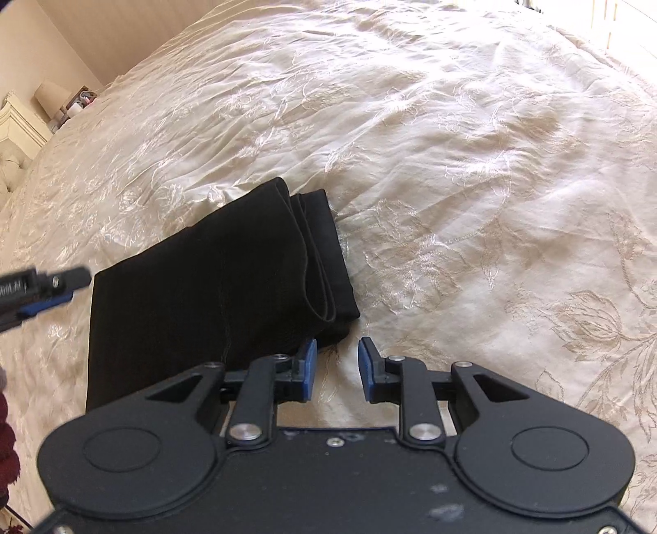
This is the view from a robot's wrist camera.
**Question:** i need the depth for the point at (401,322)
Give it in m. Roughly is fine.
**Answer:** About 0.21 meters.

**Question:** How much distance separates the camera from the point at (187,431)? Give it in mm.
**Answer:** It's roughly 52 millimeters from the lens.

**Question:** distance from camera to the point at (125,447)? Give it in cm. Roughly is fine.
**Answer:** Looks like 4 centimeters.

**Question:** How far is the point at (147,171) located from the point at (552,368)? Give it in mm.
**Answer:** It's about 563 millimeters.

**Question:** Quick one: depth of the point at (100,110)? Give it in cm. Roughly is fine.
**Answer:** 82 centimeters, roughly.

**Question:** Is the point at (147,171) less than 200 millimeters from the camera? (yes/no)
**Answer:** No.

